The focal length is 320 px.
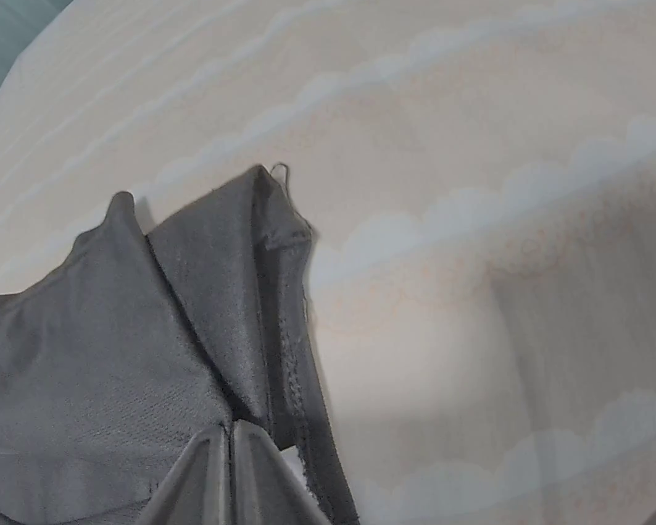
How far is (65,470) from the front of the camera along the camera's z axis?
9.9 cm

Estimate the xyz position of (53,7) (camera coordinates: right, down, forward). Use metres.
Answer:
(-1.099, -1.180, 0.811)

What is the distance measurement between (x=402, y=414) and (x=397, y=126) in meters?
0.103

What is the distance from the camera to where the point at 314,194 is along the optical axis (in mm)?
125

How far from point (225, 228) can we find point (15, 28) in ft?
6.120

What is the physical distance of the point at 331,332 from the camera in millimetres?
106

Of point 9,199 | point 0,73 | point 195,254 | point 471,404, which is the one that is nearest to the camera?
point 471,404

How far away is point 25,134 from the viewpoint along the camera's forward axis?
294 millimetres

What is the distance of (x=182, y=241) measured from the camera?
0.115m

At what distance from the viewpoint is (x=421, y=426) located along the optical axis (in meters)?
0.090

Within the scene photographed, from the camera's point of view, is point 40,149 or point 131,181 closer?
point 131,181

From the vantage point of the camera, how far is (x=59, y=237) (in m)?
0.168

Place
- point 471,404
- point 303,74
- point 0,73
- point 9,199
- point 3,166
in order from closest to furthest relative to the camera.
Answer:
1. point 471,404
2. point 303,74
3. point 9,199
4. point 3,166
5. point 0,73

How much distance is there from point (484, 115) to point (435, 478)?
124 mm

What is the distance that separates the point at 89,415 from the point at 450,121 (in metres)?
0.190

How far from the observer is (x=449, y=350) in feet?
0.315

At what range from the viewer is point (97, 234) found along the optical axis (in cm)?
13.6

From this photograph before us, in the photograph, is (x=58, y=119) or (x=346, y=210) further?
(x=58, y=119)

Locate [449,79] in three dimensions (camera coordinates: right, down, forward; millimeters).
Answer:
(55, -75, 128)

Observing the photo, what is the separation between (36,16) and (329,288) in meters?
1.821

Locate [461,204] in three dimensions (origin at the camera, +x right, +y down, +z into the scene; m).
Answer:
(0.046, -0.019, 0.110)

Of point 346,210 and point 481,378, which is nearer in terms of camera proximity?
point 481,378

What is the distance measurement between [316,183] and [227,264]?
0.049 m
